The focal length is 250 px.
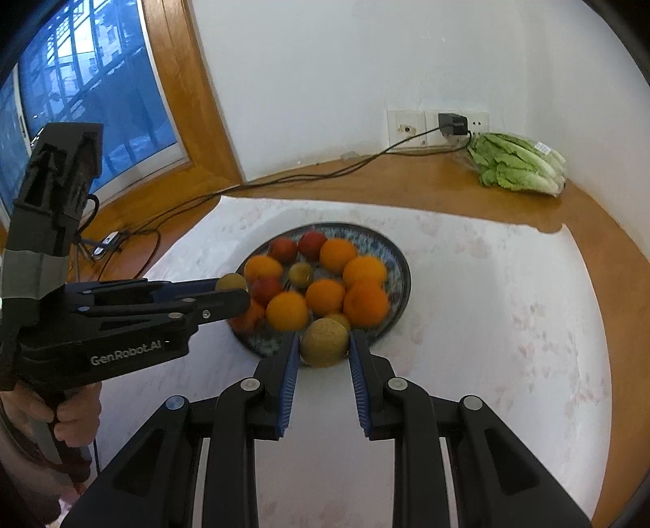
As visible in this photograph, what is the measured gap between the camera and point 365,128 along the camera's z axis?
1.514ft

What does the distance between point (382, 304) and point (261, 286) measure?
0.10 metres

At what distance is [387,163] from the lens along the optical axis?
0.45m

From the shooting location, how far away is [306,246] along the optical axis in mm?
252

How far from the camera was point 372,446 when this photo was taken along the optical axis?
0.14 metres

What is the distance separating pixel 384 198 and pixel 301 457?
13.57 inches

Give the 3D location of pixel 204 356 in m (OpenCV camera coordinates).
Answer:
(-0.115, 0.080, 0.210)

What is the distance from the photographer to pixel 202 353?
21.2 centimetres

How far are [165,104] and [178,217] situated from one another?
0.27 meters

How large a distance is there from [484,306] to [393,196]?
0.743 ft

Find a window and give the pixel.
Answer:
[81,102]

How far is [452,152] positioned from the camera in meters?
0.38

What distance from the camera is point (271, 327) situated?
0.668 feet

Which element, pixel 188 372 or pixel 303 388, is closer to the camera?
pixel 303 388

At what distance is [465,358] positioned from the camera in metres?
0.17

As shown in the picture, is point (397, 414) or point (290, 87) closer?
point (397, 414)

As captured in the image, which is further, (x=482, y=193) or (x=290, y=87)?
(x=290, y=87)

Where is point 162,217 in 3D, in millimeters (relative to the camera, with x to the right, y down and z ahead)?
(-379, -129, 484)

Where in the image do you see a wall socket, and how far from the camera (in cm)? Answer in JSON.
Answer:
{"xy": [432, 121], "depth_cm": 44.1}
